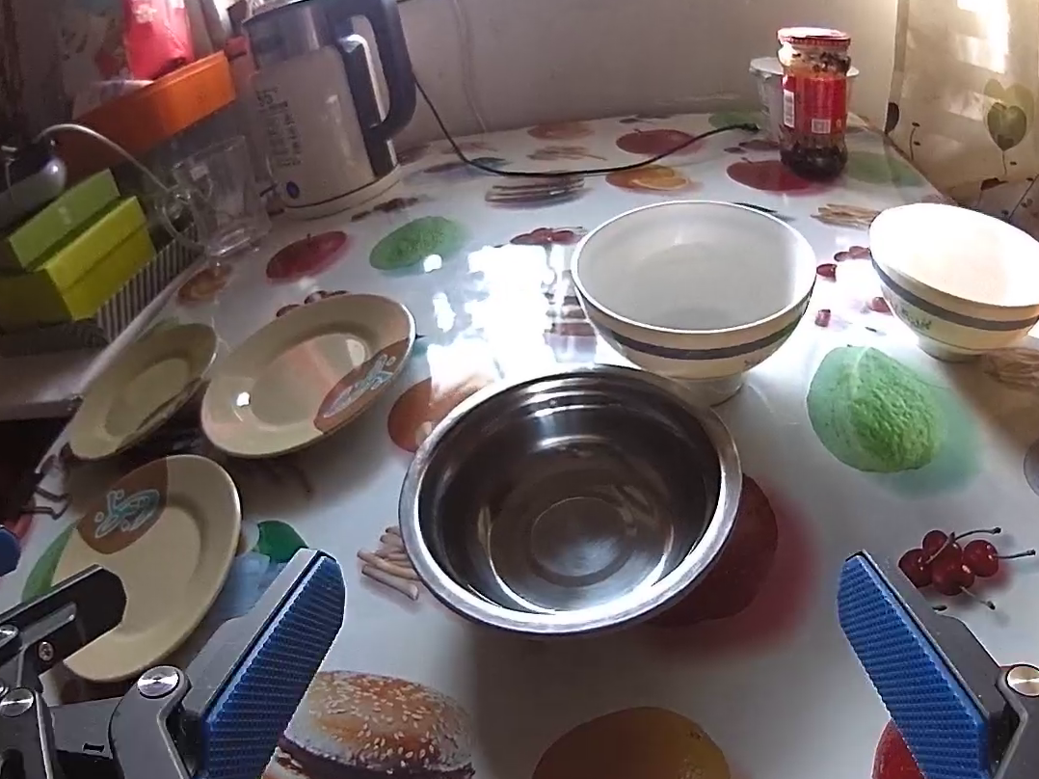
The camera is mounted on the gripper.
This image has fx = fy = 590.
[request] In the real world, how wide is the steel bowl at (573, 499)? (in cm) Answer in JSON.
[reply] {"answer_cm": 12.6}
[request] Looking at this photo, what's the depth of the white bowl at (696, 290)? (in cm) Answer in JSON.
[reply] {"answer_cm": 29.2}
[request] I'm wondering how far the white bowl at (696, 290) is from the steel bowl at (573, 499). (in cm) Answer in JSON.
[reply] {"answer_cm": 12.0}
